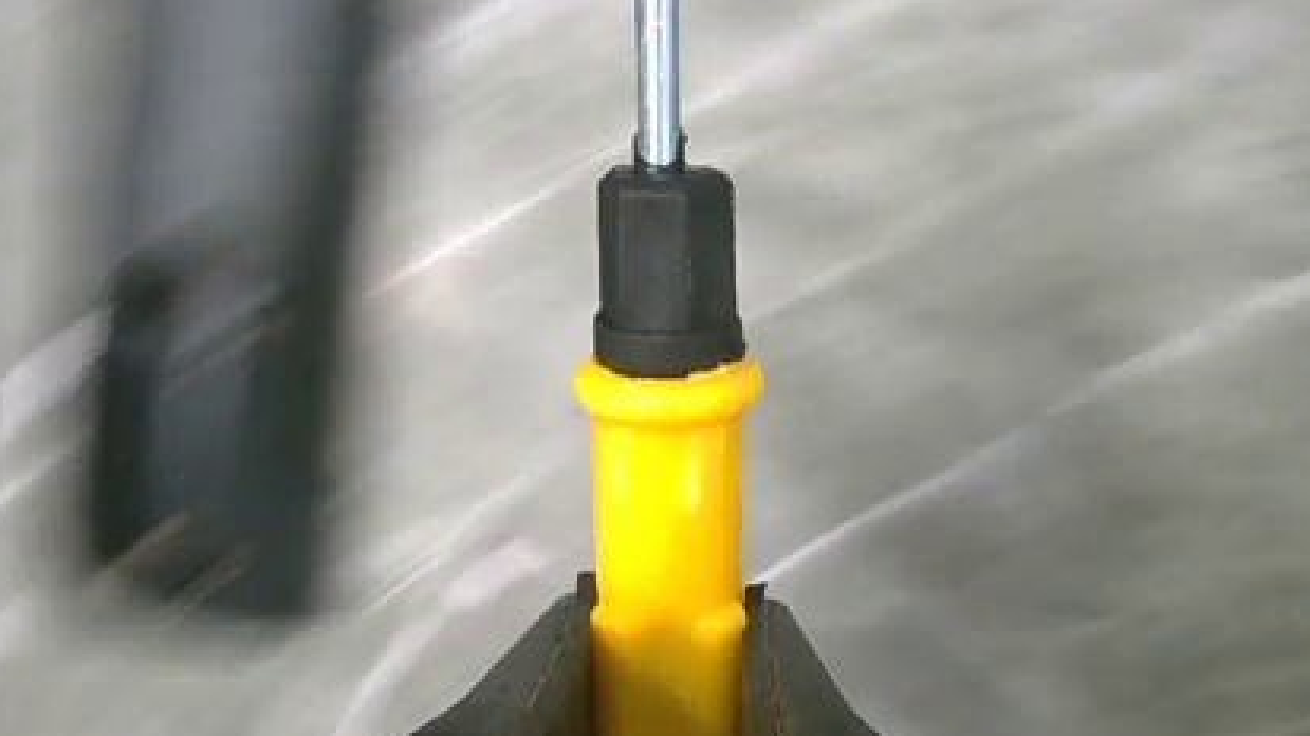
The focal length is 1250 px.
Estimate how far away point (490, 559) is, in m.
0.226
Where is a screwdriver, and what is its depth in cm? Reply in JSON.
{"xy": [667, 382], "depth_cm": 12.1}
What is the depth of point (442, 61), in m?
0.204
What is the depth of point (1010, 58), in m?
0.199
